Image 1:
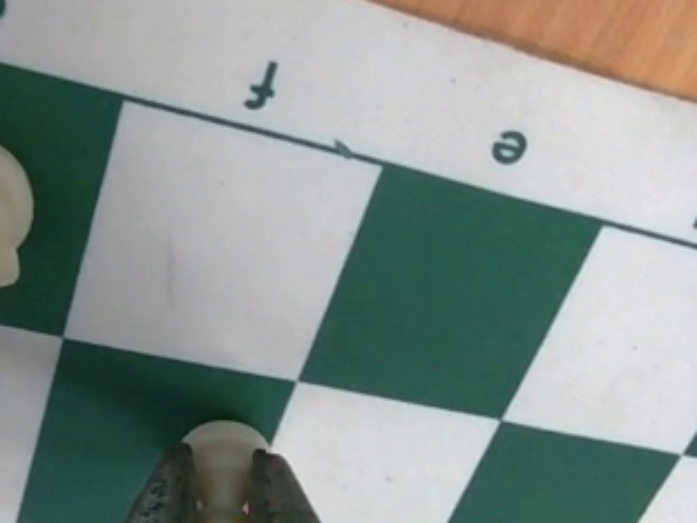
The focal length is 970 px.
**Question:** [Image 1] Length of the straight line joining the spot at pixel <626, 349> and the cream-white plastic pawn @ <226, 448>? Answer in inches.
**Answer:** 2.7

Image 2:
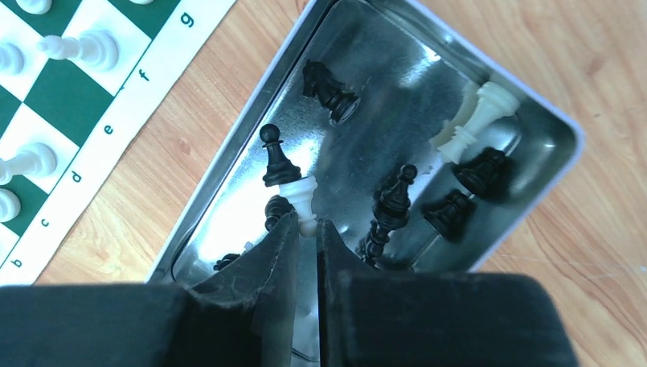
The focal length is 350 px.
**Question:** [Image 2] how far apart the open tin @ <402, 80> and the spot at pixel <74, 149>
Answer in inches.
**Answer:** 7.1

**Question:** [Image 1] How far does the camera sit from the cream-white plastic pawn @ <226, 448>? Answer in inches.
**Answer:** 5.8

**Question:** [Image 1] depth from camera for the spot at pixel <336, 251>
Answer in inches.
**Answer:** 5.7

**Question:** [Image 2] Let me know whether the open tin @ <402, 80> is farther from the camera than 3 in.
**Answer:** yes

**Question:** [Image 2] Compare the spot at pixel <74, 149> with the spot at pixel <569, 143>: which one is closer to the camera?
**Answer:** spot at pixel <569, 143>

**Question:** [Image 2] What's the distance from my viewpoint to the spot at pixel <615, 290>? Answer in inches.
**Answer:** 7.8

